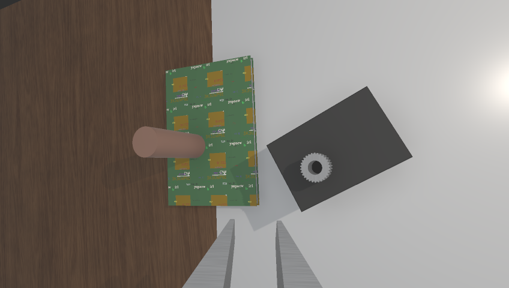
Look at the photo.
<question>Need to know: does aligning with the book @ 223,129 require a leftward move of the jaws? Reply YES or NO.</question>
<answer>YES</answer>
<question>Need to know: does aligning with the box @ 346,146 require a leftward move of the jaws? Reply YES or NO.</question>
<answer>NO</answer>
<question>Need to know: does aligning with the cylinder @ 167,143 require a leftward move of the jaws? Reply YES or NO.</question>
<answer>YES</answer>
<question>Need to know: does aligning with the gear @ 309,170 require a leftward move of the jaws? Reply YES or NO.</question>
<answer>NO</answer>
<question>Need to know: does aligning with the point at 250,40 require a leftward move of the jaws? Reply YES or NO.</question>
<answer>YES</answer>
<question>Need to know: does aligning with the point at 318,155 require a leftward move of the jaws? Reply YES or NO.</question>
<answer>NO</answer>
